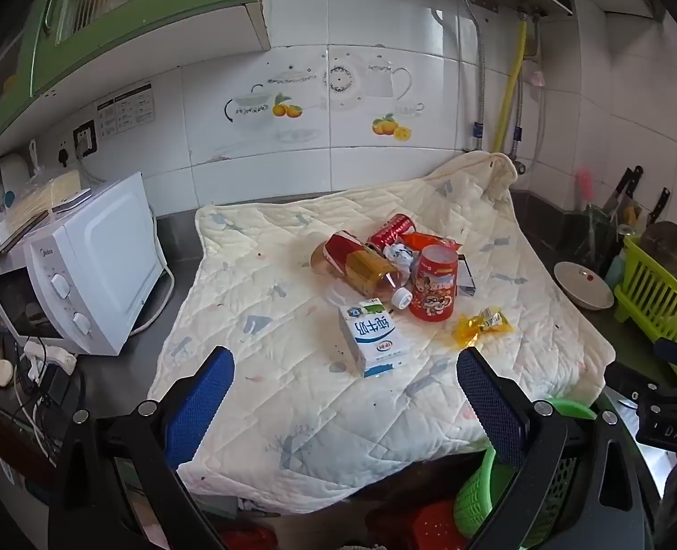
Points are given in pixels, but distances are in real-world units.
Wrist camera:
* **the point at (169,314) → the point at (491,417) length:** 54.8 centimeters
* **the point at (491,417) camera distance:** 7.6 centimeters
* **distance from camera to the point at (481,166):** 52.2 centimeters
